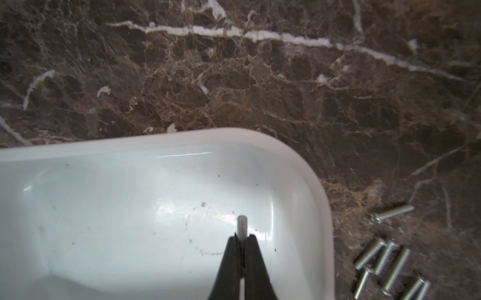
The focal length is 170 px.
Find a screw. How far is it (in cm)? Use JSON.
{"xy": [378, 218], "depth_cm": 14.0}
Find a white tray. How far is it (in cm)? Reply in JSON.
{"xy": [119, 213], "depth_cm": 14.8}
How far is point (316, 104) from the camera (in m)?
0.135
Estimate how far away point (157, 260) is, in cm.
15.3
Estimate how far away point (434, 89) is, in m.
0.132
